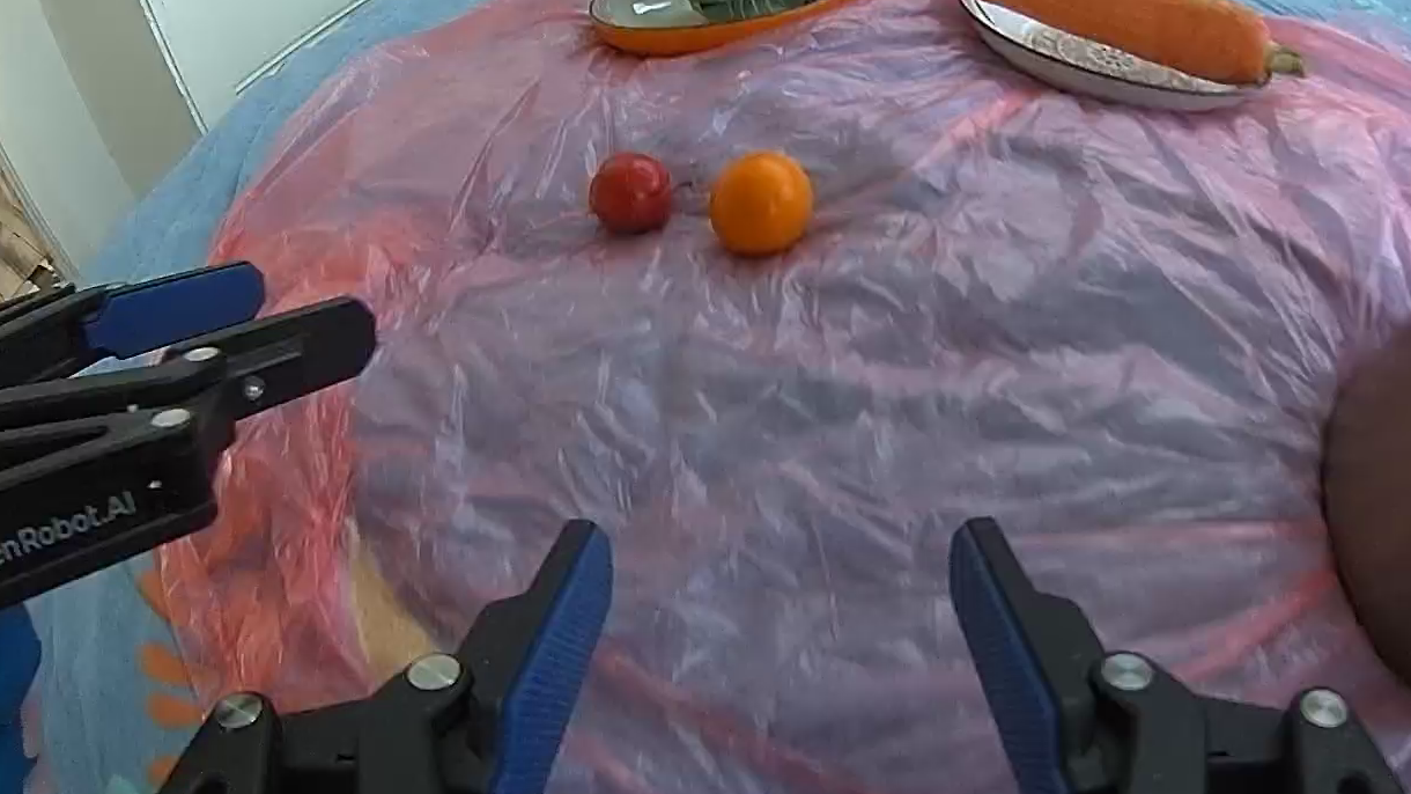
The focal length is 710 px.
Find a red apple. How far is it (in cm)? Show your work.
Position in the image: (629, 195)
Edges: (589, 193), (672, 193)
Span in pixels = 672 - 589 = 83 px
Real span ~ 3.4 cm
Distance from the camera = focal length * real span / span in pixels = 710 * 3.4 / 83 = 29.1 cm
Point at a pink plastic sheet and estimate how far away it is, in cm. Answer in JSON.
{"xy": [1086, 325], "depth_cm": 21.1}
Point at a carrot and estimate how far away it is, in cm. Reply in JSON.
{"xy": [1195, 32], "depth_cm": 30.1}
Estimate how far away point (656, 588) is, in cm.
17.6
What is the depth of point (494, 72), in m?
0.377
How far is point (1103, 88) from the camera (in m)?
0.302
